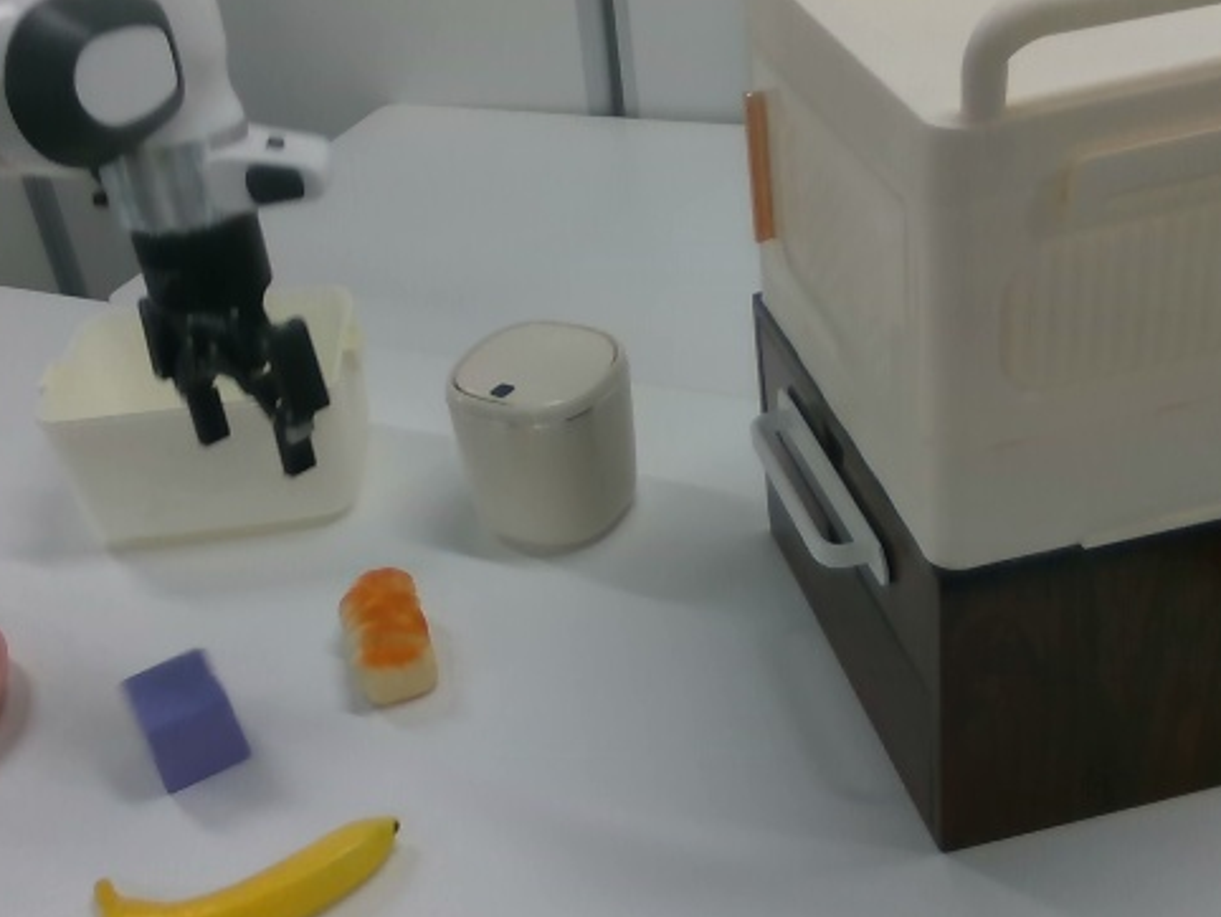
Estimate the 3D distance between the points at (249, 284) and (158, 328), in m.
0.10
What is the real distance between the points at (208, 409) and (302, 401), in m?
0.12
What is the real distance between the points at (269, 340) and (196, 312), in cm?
4.9
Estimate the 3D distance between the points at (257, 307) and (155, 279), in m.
0.06
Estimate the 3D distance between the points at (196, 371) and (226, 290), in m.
0.09
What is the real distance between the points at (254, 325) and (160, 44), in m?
0.18
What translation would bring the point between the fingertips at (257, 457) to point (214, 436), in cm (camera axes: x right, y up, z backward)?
-3.4, 1.3, -2.5
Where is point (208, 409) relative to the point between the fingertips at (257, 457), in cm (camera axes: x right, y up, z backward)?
-3.5, 3.2, -1.7
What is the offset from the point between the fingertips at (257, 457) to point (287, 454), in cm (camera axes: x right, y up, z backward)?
2.8, 0.2, 4.5
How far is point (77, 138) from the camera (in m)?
0.78
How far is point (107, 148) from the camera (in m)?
0.79
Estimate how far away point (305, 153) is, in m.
0.89
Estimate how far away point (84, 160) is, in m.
0.79
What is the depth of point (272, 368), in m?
0.91
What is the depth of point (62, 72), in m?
0.76
